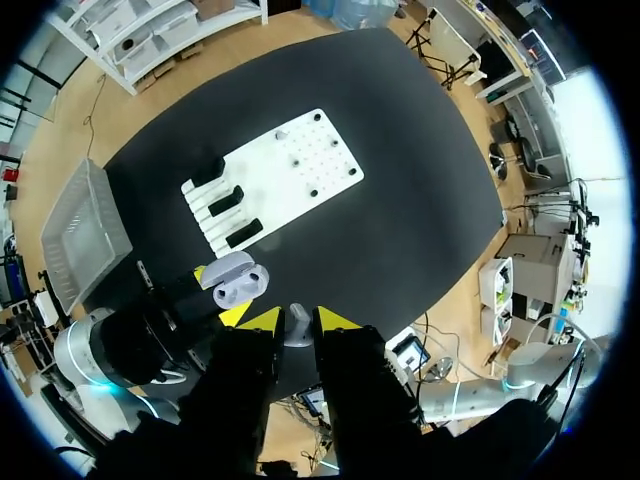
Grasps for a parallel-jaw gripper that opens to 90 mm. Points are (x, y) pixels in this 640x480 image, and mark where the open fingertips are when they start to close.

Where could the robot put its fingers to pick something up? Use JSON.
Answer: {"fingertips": [[222, 192], [234, 213]]}

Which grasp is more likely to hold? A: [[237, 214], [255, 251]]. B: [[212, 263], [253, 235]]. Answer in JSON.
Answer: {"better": "A", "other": "finger_hits_object"}

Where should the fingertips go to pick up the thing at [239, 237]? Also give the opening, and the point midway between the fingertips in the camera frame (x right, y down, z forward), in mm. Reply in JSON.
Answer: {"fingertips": [[240, 222], [252, 243]], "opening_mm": 42, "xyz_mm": [-100, 0, 341]}

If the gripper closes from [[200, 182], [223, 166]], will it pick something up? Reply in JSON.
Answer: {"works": false, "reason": "too_narrow"}

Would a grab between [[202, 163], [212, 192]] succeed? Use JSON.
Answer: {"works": true}

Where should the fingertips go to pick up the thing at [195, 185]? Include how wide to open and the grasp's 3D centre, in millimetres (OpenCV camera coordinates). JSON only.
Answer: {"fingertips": [[205, 163], [217, 185]], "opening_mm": 48, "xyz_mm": [-162, -100, 324]}

